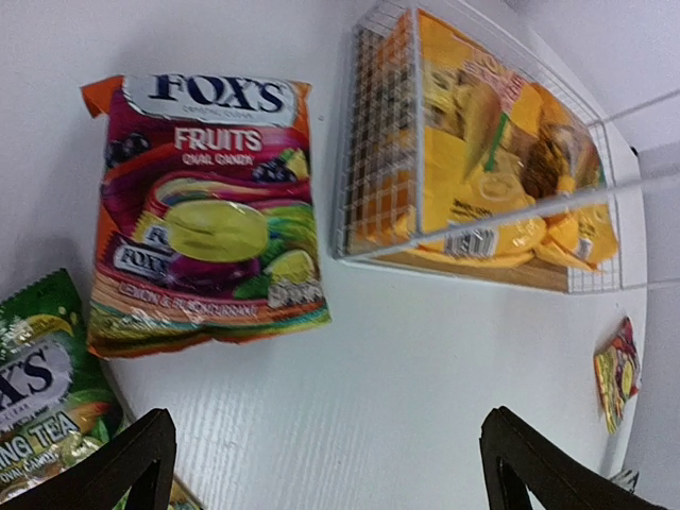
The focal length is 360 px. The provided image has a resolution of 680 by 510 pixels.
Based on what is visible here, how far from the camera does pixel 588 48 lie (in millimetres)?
458

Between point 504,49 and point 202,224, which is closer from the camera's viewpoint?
point 202,224

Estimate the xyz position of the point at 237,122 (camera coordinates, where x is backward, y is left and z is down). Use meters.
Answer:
(-0.178, 0.048, -0.066)

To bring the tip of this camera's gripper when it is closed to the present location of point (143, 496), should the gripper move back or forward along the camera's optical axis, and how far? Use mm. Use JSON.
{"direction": "back", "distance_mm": 19}

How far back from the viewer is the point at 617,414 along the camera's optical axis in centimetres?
37.8

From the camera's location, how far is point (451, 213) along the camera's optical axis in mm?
190

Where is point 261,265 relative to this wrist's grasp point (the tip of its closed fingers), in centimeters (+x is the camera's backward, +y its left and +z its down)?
(-8.9, 3.4, -4.5)

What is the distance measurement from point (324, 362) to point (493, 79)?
0.222m

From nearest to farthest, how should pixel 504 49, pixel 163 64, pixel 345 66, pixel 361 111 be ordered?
pixel 163 64 < pixel 361 111 < pixel 345 66 < pixel 504 49

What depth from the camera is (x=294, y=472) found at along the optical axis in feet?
0.665

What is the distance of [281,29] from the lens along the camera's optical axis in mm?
237

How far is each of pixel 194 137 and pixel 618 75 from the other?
2.458 feet

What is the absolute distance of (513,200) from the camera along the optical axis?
0.220 m

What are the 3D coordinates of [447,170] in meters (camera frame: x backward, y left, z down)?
(-0.183, -0.063, -0.042)

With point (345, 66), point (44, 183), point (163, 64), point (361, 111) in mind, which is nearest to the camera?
point (44, 183)

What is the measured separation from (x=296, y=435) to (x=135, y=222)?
0.515 ft

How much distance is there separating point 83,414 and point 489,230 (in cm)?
24.8

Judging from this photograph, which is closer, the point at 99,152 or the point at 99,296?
the point at 99,296

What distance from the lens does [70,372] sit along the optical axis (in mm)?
135

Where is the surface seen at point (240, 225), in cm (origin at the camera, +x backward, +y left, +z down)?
(-17.7, 4.4, -1.2)

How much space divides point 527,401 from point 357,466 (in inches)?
8.14

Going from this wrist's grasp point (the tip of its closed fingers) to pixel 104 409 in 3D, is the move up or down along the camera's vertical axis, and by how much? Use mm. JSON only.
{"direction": "down", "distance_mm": 26}

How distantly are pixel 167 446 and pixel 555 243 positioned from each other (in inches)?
11.47

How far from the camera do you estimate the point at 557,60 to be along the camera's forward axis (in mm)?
466

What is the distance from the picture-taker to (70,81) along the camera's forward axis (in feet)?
0.548

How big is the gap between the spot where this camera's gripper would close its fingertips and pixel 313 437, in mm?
137

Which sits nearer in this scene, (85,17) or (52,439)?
(52,439)
